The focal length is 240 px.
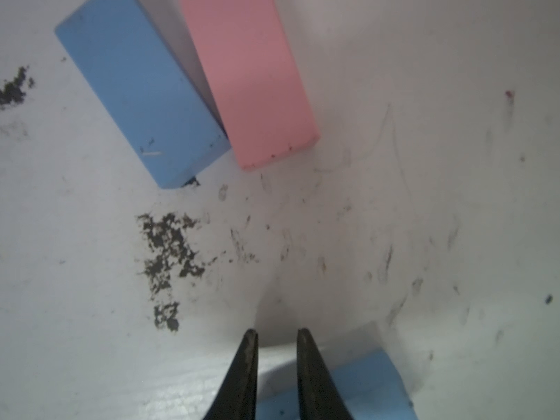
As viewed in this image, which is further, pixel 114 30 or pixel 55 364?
pixel 55 364

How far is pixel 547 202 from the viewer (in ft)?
0.311

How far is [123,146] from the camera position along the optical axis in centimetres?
9.4

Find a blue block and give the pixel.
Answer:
[360,386]

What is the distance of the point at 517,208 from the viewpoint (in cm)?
9.5

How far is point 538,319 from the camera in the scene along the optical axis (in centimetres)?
9.9

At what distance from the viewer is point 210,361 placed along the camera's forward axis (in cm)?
10.1

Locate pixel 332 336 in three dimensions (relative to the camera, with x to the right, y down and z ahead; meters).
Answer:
(0.022, 0.049, 0.100)

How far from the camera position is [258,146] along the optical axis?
8.0 cm

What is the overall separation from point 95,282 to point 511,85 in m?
0.183

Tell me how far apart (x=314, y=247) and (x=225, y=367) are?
6.2 centimetres

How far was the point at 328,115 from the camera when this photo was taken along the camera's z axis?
0.304 ft

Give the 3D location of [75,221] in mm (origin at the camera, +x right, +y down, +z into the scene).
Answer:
(-85, 4, 97)

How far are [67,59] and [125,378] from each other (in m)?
0.125

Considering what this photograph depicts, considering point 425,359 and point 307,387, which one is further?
point 425,359

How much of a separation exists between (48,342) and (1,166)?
72mm

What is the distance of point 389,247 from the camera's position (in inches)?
3.81
